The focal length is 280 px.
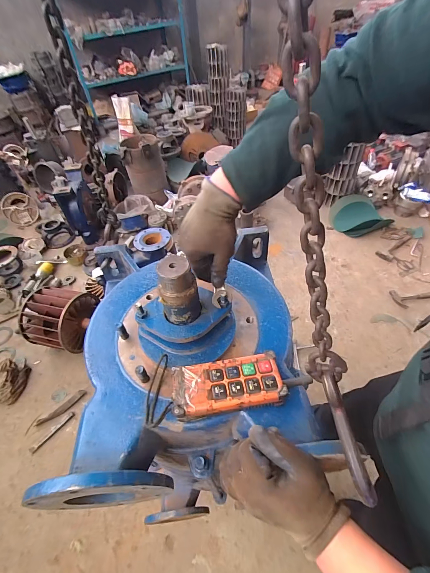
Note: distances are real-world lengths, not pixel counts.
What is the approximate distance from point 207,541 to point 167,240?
4.227 ft

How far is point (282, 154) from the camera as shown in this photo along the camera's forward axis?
0.376 metres

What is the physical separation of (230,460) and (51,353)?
1.608 metres

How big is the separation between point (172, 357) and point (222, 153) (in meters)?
2.406

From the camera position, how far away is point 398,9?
0.932ft

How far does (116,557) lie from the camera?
99.5 cm

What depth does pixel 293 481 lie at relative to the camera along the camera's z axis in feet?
0.959

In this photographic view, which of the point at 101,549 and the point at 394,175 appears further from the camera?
the point at 394,175

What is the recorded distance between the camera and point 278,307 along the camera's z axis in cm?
53.3

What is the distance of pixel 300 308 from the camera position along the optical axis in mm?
1659

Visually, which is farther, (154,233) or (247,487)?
(154,233)

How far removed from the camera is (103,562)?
3.312ft

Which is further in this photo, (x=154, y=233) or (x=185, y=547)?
(x=154, y=233)

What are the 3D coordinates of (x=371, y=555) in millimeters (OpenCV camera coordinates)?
(155, 268, 269)

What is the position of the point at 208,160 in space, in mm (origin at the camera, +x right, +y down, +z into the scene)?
(-63, -1114, 2469)

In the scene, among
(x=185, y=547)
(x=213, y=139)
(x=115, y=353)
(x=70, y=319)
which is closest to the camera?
(x=115, y=353)

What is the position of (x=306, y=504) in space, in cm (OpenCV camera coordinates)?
(9.4, 22.5, 28.0)

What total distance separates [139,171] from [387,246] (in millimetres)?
1891

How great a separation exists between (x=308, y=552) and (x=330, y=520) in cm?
4.9

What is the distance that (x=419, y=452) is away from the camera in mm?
330

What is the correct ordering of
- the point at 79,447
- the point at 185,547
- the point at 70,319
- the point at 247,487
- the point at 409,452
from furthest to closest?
the point at 70,319
the point at 185,547
the point at 79,447
the point at 409,452
the point at 247,487

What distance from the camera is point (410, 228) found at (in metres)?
2.011

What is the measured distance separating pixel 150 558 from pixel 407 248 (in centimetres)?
220.1
